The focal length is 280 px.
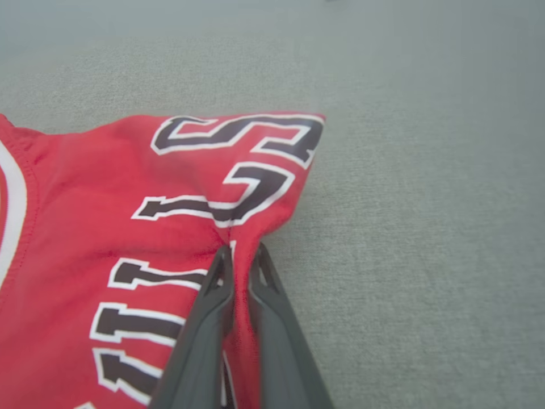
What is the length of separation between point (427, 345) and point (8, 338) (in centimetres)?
16.6

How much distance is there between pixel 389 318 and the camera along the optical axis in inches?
4.68

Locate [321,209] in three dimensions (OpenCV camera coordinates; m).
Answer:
(0.025, 0.003, 0.149)

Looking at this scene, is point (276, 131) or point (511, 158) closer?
point (276, 131)

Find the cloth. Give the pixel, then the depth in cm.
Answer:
(101, 187), 12.4 cm

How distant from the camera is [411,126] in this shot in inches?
7.31

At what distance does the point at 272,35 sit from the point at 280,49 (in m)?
0.033

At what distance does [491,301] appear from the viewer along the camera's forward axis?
12.3 centimetres

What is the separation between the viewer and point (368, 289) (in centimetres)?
12.5

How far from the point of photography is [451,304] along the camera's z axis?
0.122m

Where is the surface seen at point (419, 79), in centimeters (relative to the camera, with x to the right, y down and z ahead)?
(10.3, -8.7, 21.6)

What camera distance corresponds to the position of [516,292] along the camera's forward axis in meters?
0.125

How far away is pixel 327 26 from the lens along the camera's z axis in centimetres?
28.0

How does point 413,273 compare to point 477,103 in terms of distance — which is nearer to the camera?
point 413,273

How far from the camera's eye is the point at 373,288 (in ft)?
0.412

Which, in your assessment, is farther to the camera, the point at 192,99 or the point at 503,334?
the point at 192,99

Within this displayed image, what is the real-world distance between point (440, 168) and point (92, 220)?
0.586 feet

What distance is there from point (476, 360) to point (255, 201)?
0.343ft
